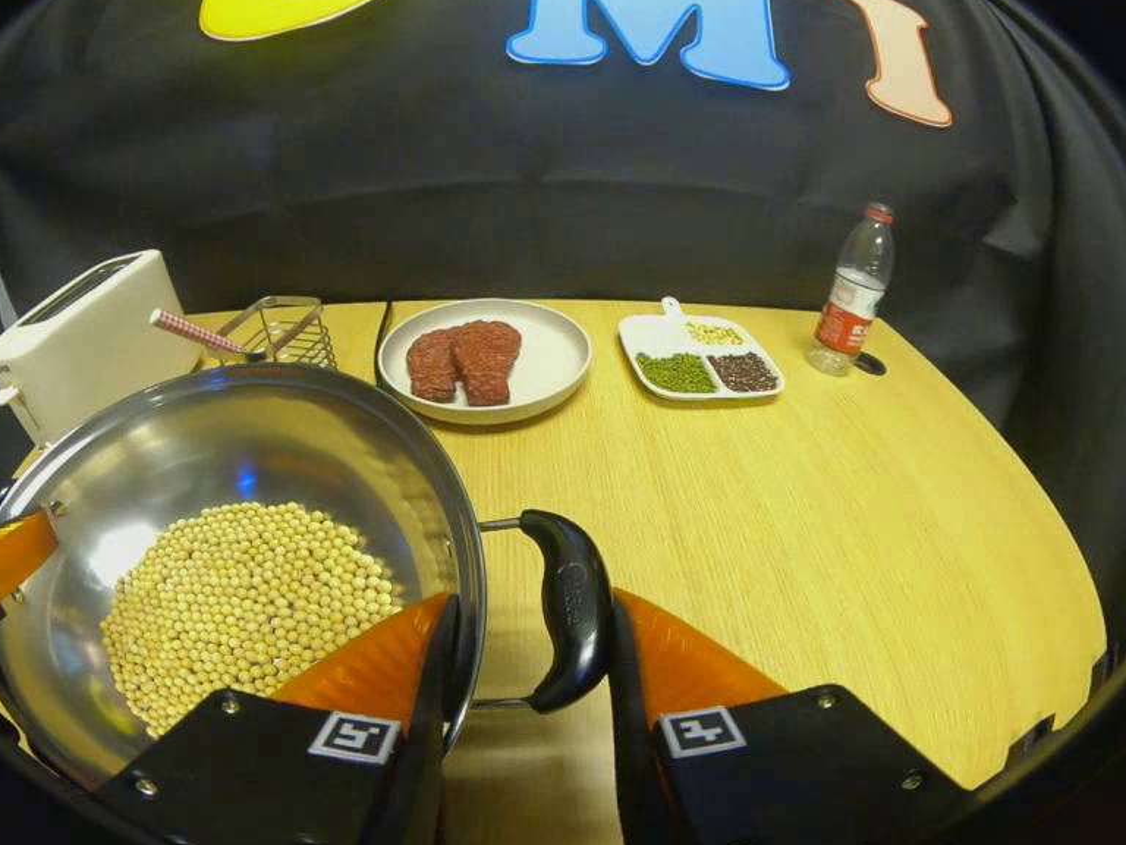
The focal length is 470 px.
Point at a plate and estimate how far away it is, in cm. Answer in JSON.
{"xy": [546, 370], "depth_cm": 46.7}
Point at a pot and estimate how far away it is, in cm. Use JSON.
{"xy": [239, 509], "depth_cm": 22.6}
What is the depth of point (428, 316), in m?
0.510
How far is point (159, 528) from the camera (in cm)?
20.7
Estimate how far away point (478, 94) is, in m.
0.432
